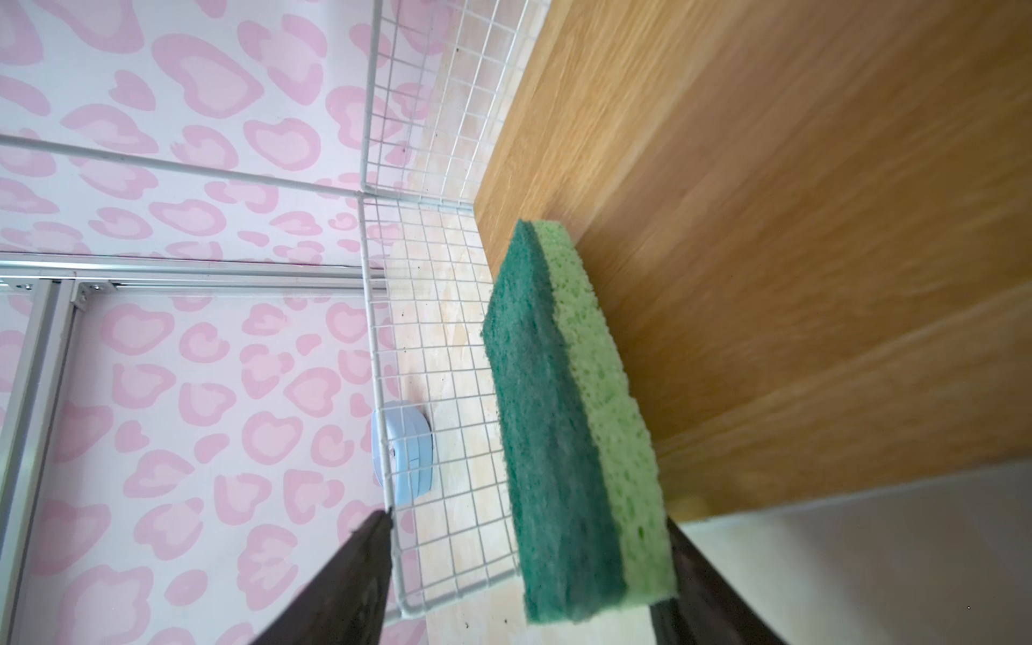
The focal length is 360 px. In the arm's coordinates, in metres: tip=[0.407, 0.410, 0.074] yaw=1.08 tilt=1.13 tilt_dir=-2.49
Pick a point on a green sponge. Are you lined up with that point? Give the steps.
Green sponge: at (589, 518)
Spot straight below the gripper: (655, 483)
Offset right in the picture ≈ 0.021 m (measured parallel to the ground, though from here the point appears left of the landing spot)
Offset up in the picture ≈ 0.012 m (measured parallel to the ground, though from here the point appears below the landing spot)
Picture right, in the arm's axes = (cos(yaw), sin(yaw)) = (cos(1.08), sin(1.08)) = (0.471, 0.882)
Picture up, in the arm's axes = (-sin(yaw), cos(yaw)) = (-0.882, 0.471)
Move = offset right × picture right + offset up × picture up = 0.021 × (0.471, 0.882) + 0.012 × (-0.882, 0.471) = (-0.001, 0.024) m
New position = tip + move = (0.407, 0.410) + (-0.001, 0.024) = (0.406, 0.434) m
Distance to move = √((-0.001)² + 0.024²) = 0.024 m
Lined up (within 0.02 m)? 0.024 ≥ 0.02, so no
